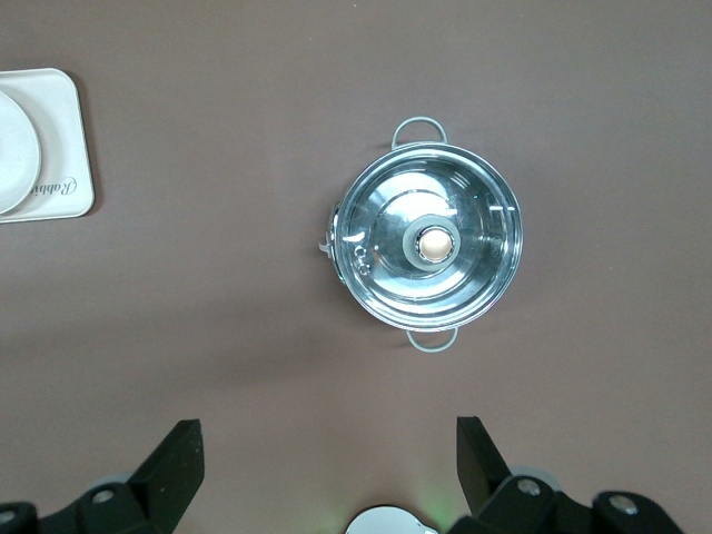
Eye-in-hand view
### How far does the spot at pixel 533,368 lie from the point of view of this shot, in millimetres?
715 mm

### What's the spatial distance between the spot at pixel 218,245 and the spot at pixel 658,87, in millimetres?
723 mm

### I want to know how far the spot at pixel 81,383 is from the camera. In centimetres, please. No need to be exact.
72 cm

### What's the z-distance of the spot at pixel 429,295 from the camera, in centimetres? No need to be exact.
62 cm

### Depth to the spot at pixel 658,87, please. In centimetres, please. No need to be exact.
65 cm

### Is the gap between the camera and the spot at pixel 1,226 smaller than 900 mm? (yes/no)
yes

